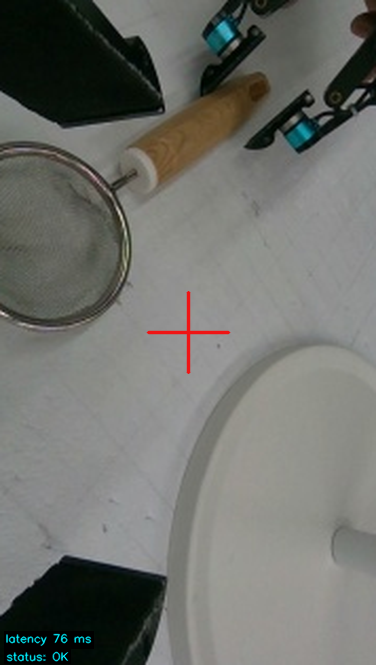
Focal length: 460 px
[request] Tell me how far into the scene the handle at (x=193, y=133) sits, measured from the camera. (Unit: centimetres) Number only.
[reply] 20.2
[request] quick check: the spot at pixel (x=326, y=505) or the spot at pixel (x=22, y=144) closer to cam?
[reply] spot at pixel (x=22, y=144)
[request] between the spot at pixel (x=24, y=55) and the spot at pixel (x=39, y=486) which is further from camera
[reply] spot at pixel (x=39, y=486)
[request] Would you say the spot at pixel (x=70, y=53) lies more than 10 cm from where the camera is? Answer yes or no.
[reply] no
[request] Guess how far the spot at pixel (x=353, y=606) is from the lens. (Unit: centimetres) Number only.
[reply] 25.4
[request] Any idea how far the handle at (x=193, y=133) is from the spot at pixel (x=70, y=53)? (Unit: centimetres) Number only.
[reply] 14.7
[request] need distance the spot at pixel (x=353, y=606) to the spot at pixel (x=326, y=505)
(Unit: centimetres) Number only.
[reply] 5.5
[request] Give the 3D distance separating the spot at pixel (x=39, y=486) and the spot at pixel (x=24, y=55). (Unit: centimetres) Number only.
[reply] 14.0
